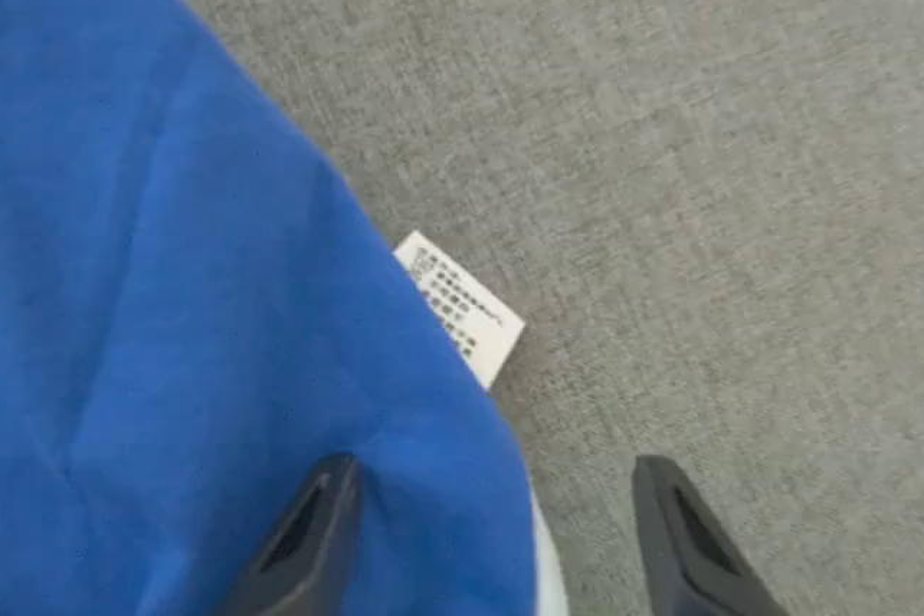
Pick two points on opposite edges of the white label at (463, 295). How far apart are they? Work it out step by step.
Real span ~ 2.8 cm
Endpoints: (421, 233), (507, 359)
Apparent span = sqrt((507 - 421)**2 + (359 - 233)**2) = 153 px
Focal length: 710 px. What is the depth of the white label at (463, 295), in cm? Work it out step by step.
Distance = focal length * real span / apparent span = 710 * 2.8 / 153 = 13.0 cm
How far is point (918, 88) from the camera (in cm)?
16.9
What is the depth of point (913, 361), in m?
0.164
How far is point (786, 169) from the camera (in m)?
0.156
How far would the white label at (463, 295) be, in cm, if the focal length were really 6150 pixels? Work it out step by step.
Distance = focal length * real span / apparent span = 6150 * 2.8 / 153 = 112.5 cm
